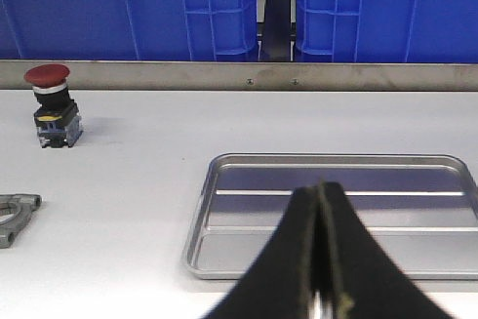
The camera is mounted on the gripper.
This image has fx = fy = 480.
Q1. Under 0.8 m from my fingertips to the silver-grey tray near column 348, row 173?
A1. Yes.

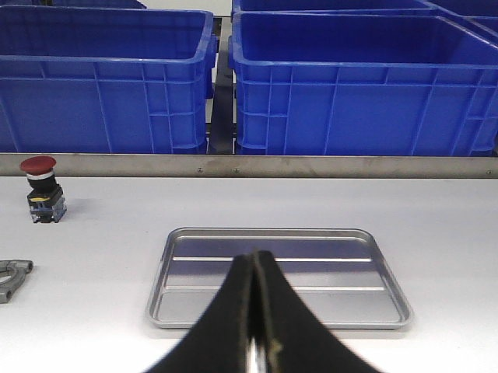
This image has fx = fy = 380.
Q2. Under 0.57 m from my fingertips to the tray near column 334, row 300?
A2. Yes.

